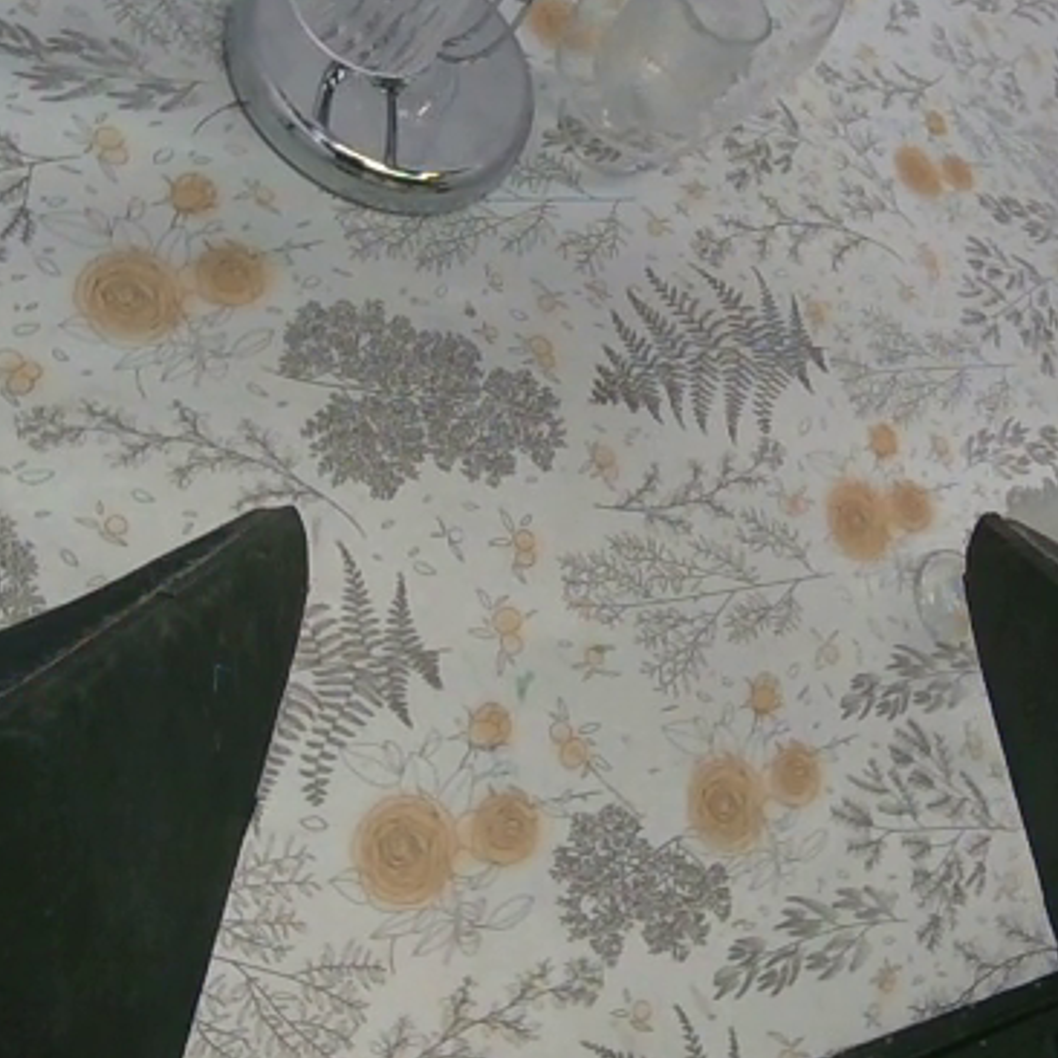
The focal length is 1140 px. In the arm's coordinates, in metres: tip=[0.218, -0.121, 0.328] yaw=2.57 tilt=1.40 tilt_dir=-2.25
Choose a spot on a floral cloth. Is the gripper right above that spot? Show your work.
Floral cloth: at (643, 799)
Where the gripper would land: (158, 818)
Offset right in the image ≈ 0.190 m
Offset up in the image ≈ 0.023 m
Image right, in the arm's axes = (cos(yaw), sin(yaw)) = (cos(2.57), sin(2.57)) = (-0.841, 0.541)
Image up, in the arm's axes = (-sin(yaw), cos(yaw)) = (-0.541, -0.841)
Move = offset right * image right + offset up * image up = 0.190 * (-0.841, 0.541) + 0.023 * (-0.541, -0.841) = (-0.172, 0.083) m
Target = tip + move = (0.218, -0.121) + (-0.172, 0.083) = (0.046, -0.038) m
Distance to move = sqrt((-0.172)^2 + 0.083^2) = 0.191 m
Lined up (within 0.02 m)? 0.191 >= 0.02, so no
